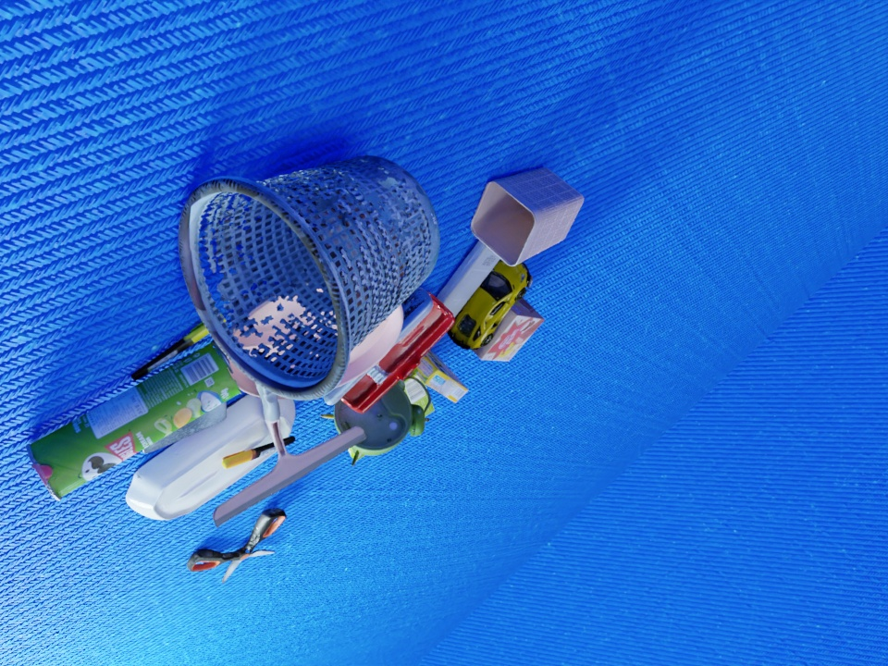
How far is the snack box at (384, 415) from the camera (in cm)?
134.5
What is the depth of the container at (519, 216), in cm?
112.8
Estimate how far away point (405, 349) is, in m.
1.121
